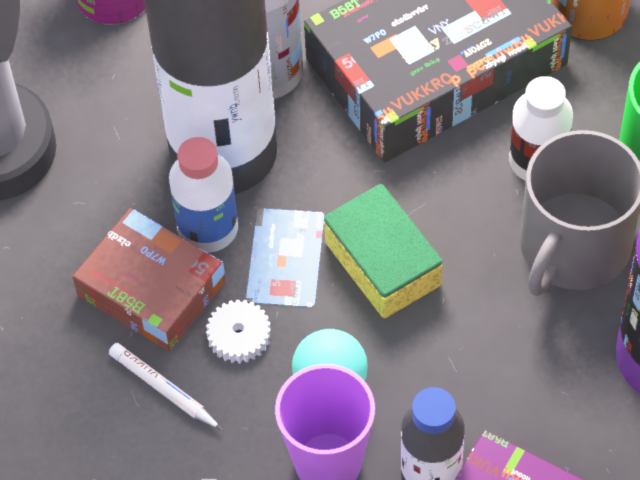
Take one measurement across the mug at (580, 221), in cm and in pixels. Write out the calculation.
Actual size ~ 12.6 cm
Endpoints: (580, 130), (580, 289)
Apparent size = 289 - 130 = 159 px
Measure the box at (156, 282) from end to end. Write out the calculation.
Actual size ~ 9.5 cm
Endpoints: (97, 246), (201, 310)
Apparent size = sqrt((201 - 97)**2 + (310 - 246)**2) = 122 px
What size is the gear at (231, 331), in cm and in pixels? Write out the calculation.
Actual size ~ 4.8 cm
Endpoints: (207, 331), (269, 331)
Apparent size = 269 - 207 = 62 px
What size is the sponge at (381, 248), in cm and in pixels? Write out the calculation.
Actual size ~ 9.2 cm
Endpoints: (347, 203), (419, 297)
Apparent size = sqrt((419 - 347)**2 + (297 - 203)**2) = 118 px
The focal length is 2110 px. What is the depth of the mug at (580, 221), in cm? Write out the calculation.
Distance from the camera = focal length * actual size / apparent size = 2110 * 12.6 / 159 = 167.2 cm
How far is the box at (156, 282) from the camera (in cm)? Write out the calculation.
Distance from the camera = focal length * actual size / apparent size = 2110 * 9.5 / 122 = 164.3 cm
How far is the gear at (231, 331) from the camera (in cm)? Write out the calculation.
Distance from the camera = focal length * actual size / apparent size = 2110 * 4.8 / 62 = 163.4 cm
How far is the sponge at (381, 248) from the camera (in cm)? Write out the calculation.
Distance from the camera = focal length * actual size / apparent size = 2110 * 9.2 / 118 = 164.5 cm
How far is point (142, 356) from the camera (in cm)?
162.8
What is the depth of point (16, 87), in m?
1.717
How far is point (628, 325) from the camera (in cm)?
155.0
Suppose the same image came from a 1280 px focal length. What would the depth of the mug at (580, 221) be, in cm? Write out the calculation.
Distance from the camera = focal length * actual size / apparent size = 1280 * 12.6 / 159 = 101.4 cm
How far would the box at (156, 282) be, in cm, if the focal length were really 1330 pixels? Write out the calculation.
Distance from the camera = focal length * actual size / apparent size = 1330 * 9.5 / 122 = 103.6 cm
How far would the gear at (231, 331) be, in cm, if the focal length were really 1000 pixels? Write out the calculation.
Distance from the camera = focal length * actual size / apparent size = 1000 * 4.8 / 62 = 77.4 cm
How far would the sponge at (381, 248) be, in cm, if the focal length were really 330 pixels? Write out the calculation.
Distance from the camera = focal length * actual size / apparent size = 330 * 9.2 / 118 = 25.7 cm
